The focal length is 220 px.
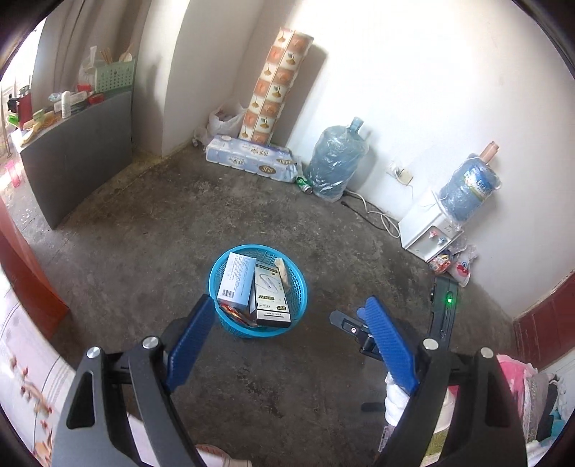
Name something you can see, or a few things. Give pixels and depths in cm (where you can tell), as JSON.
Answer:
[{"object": "toilet paper pack", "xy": [252, 158], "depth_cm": 108.5}, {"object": "dark grey cabinet", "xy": [83, 162]}, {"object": "pale blue box", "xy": [235, 280], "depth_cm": 49.8}, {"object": "green can", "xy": [304, 183], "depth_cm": 118.4}, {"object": "water jug", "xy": [336, 158]}, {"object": "water dispenser", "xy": [429, 230]}]

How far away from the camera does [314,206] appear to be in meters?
1.171

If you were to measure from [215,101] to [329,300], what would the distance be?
125.0cm

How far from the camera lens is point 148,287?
604 mm

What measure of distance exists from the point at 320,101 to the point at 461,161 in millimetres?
952

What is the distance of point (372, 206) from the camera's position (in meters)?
1.426

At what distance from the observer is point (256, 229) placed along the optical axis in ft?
3.044

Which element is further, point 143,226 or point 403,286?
point 403,286

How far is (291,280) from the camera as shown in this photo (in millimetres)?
607

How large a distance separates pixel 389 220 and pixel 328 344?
1.018 meters

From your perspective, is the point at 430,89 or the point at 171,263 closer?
the point at 171,263

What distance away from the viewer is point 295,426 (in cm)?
50.6

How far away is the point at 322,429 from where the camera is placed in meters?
0.516

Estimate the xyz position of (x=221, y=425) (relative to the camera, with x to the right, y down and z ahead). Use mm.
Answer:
(-184, 515, 442)

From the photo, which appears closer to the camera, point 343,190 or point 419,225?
point 419,225

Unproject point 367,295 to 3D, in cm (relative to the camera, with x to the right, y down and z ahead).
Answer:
(35.7, 24.2, 92.9)

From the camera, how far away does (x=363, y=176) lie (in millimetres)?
1325

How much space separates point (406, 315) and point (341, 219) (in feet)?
2.051
